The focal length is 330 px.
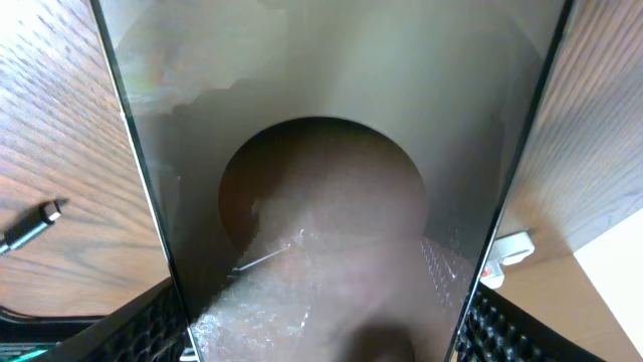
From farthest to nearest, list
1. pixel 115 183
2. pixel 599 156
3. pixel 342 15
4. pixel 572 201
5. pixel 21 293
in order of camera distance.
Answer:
pixel 572 201, pixel 599 156, pixel 21 293, pixel 115 183, pixel 342 15

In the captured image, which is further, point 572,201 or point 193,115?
point 572,201

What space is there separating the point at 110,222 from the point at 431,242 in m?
0.193

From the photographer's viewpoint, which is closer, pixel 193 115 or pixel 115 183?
pixel 193 115

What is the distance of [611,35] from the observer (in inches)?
6.01

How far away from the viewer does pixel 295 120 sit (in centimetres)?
6.9

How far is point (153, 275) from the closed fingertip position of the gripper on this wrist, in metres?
0.245

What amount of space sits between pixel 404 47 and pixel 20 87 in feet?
0.417

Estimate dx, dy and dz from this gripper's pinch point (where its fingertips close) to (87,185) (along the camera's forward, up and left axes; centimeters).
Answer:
(6.5, 3.2, 11.6)

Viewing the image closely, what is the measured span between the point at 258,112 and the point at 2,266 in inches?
9.97

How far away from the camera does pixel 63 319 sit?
32.9 centimetres

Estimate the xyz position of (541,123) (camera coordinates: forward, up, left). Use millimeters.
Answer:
(210, 38, -141)

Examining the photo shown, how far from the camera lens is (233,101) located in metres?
0.068

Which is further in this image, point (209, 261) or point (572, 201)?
point (572, 201)

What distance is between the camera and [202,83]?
6.6 cm

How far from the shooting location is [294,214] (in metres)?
0.078

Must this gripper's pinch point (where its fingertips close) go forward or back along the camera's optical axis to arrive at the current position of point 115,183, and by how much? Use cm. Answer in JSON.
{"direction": "forward", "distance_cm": 6.9}

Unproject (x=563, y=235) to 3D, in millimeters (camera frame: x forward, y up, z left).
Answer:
(580, -98, -429)

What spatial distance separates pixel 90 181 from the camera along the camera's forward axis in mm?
159

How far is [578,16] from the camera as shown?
0.138m

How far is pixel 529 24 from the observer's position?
60mm

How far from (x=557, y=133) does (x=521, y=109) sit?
20.4 centimetres

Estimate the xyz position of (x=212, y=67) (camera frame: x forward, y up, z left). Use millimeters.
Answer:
(65, 23, 22)

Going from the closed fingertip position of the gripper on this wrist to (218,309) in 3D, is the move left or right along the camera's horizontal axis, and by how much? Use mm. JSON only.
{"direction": "left", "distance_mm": 28}

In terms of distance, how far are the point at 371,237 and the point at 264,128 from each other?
0.037 m

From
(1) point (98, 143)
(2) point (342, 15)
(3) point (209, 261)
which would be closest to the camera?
(2) point (342, 15)

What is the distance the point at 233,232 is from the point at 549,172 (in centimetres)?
30.8
